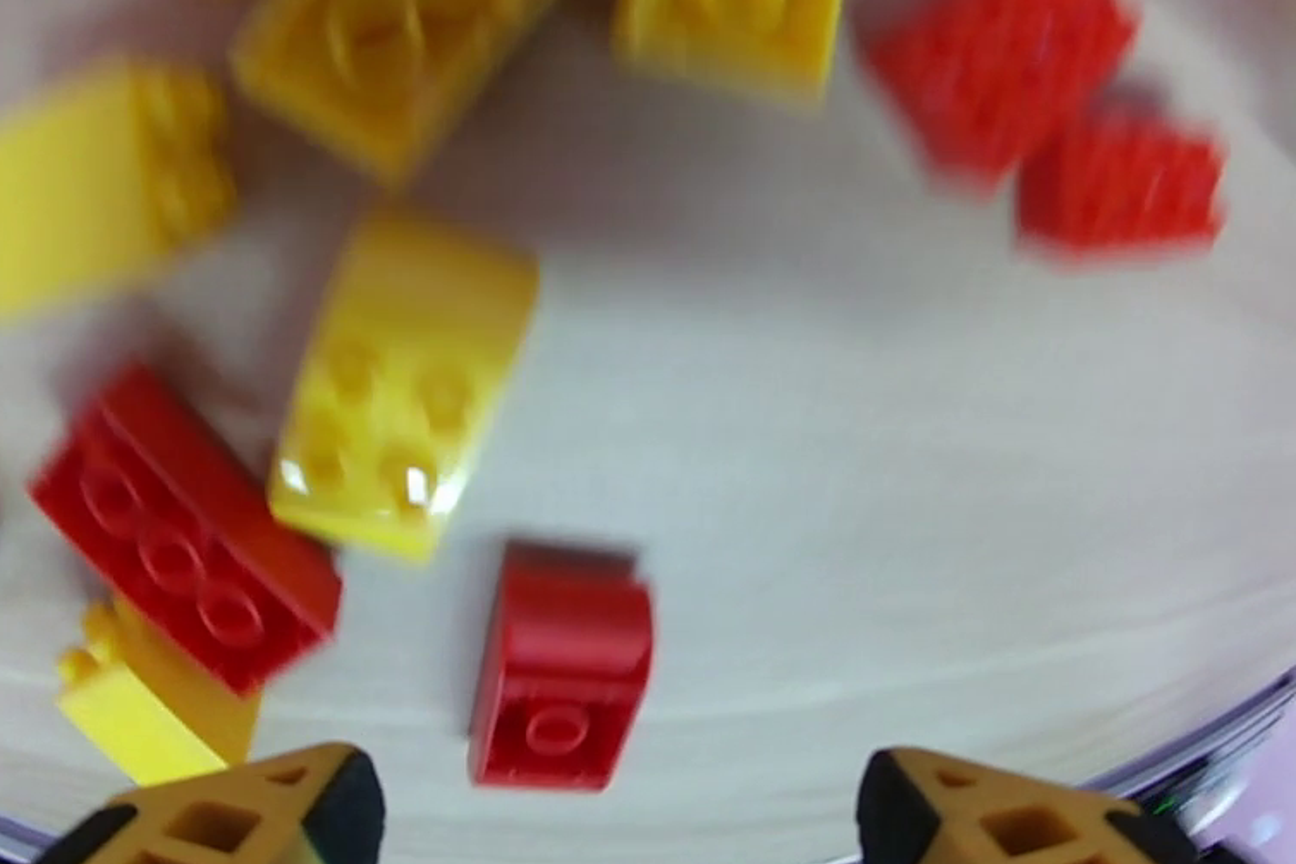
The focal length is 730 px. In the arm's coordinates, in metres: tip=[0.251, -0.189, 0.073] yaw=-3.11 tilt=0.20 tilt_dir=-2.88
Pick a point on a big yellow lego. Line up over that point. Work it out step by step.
Big yellow lego: at (428, 308)
Going straight down, the gripper lands at: (559, 533)
Offset right in the image ~ -0.022 m
Offset up in the image ~ 0.054 m
Image right, in the arm's axes = (cos(yaw), sin(yaw)) = (cos(-3.11), sin(-3.11)) = (-1.000, -0.032)
Image up, in the arm's axes = (-sin(yaw), cos(yaw)) = (0.032, -1.000)
Move = offset right * image right + offset up * image up = -0.022 * (-1.000, -0.032) + 0.054 * (0.032, -1.000) = (0.024, -0.053) m
Target = tip + move = (0.251, -0.189) + (0.024, -0.053) = (0.275, -0.242) m
Length of the move = sqrt(0.024**2 + (-0.053)**2) = 0.058 m
Lined up before moving (within 0.02 m)? 0.058 >= 0.02, so no
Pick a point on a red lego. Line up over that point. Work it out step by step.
Red lego: at (143, 490)
Going straight down, the gripper lands at: (559, 533)
Offset right in the image ~ -0.078 m
Offset up in the image ~ 0.027 m
Image right, in the arm's axes = (cos(yaw), sin(yaw)) = (cos(-3.11), sin(-3.11)) = (-1.000, -0.032)
Image up, in the arm's axes = (-sin(yaw), cos(yaw)) = (0.032, -1.000)
Move = offset right * image right + offset up * image up = -0.078 * (-1.000, -0.032) + 0.027 * (0.032, -1.000) = (0.079, -0.025) m
Target = tip + move = (0.251, -0.189) + (0.079, -0.025) = (0.330, -0.214) m
Length of the move = sqrt(0.079**2 + (-0.025)**2) = 0.083 m
Lined up before moving (within 0.02 m)? 0.083 >= 0.02, so no
